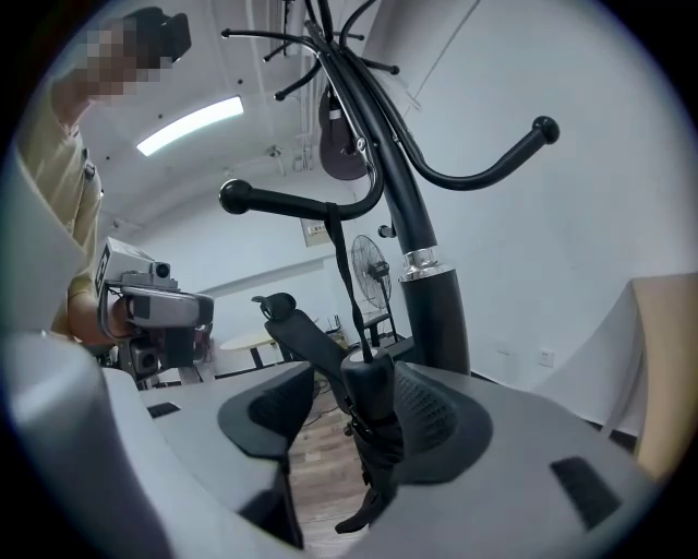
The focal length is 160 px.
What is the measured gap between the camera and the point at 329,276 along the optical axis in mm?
3038

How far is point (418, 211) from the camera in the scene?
0.428ft

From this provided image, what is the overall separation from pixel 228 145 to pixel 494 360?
164.40 inches

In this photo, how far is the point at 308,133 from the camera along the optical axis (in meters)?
2.202

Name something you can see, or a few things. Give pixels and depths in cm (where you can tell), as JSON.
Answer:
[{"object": "black folded umbrella", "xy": [373, 426]}, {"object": "black coat stand", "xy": [430, 295], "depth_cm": 12.4}, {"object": "ball-tipped hook", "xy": [285, 199], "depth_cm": 9.3}]

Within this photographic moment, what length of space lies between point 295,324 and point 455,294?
105.7cm

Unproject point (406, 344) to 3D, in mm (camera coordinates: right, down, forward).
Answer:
(238, 275, 666)

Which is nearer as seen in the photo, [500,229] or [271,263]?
[500,229]

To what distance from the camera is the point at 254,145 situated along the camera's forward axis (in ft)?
6.763

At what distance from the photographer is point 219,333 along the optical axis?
2.532 meters

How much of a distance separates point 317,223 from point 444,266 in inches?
125.60

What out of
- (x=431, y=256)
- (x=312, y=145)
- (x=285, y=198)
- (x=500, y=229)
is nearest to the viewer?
(x=285, y=198)

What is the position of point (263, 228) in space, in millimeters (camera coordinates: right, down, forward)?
(-1644, -976, 2801)

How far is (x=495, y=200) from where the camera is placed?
26.98 inches

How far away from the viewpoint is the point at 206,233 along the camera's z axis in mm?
2527

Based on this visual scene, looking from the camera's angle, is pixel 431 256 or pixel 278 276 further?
pixel 278 276

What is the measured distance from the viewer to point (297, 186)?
9.852 feet

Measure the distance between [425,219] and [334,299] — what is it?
298.0 cm
